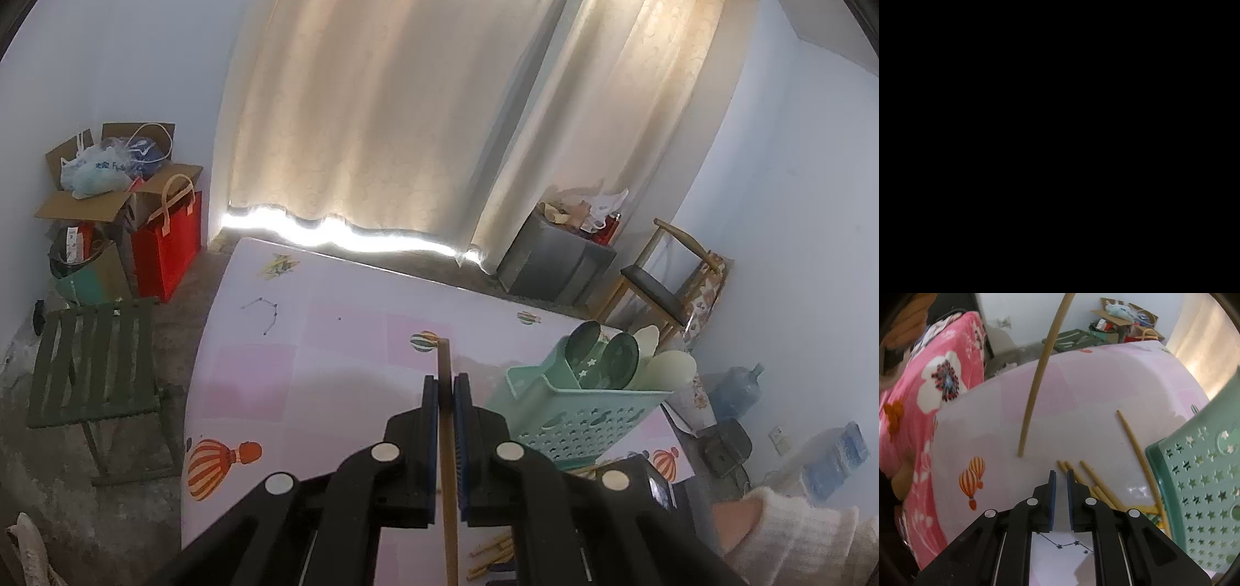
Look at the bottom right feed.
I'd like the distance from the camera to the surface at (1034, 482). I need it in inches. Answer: 5.8 in.
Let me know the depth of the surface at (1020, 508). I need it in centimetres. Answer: 7.1 cm.
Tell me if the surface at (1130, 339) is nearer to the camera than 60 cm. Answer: No.
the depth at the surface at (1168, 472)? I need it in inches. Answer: 4.9 in.
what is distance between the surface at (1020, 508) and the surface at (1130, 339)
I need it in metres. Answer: 1.197 m.
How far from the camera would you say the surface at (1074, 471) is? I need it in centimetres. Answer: 15.2 cm.
